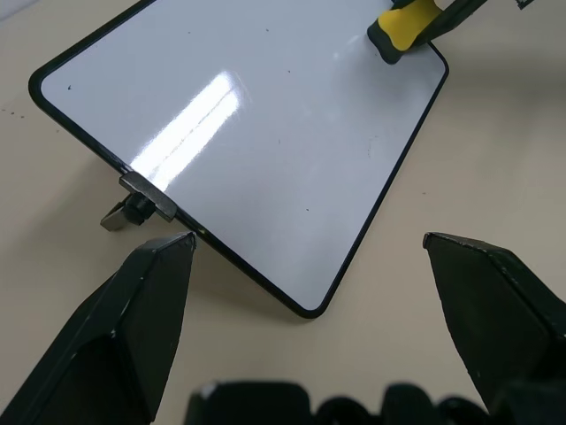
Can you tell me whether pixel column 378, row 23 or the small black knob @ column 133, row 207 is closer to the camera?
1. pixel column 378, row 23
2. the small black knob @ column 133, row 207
2

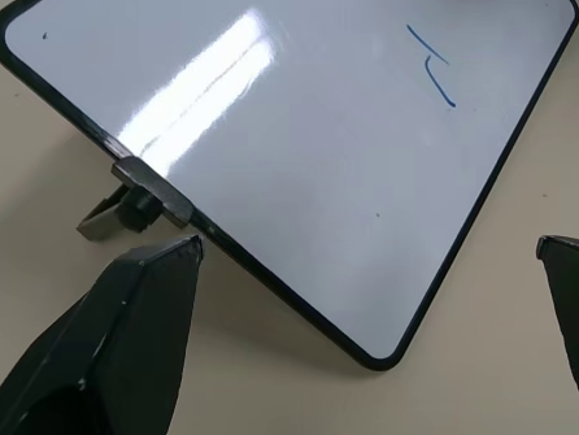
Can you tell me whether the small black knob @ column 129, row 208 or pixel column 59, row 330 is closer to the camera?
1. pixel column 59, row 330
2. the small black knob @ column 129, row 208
1

